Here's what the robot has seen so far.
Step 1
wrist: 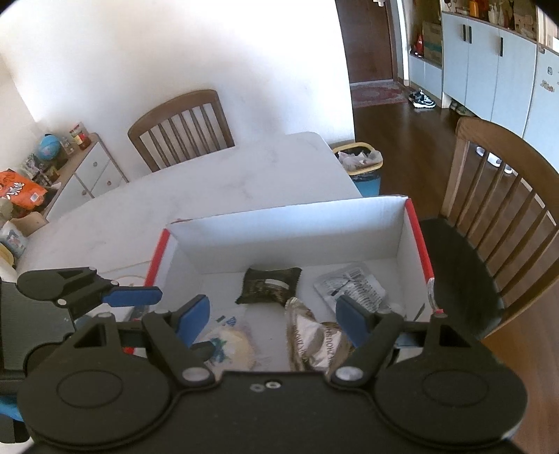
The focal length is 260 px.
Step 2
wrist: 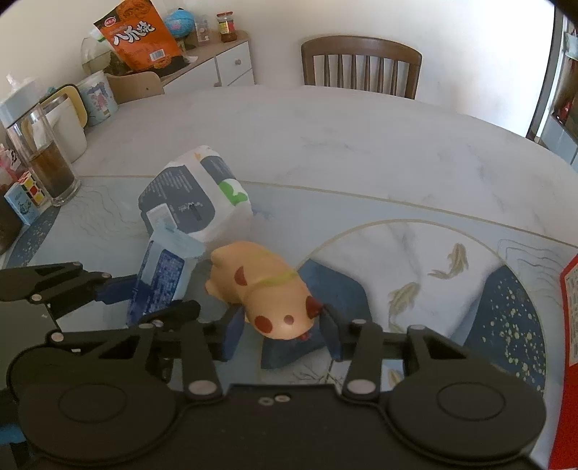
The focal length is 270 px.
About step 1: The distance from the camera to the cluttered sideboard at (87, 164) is thirty-eight inches.
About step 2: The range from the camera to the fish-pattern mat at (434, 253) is eight inches.
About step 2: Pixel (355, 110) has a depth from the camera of fourteen inches.
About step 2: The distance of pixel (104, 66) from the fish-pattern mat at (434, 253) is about thirty-five inches.
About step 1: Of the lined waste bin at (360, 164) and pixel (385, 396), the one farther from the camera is the lined waste bin at (360, 164).
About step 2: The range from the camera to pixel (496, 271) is seven inches.
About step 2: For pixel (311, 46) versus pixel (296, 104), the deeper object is pixel (311, 46).
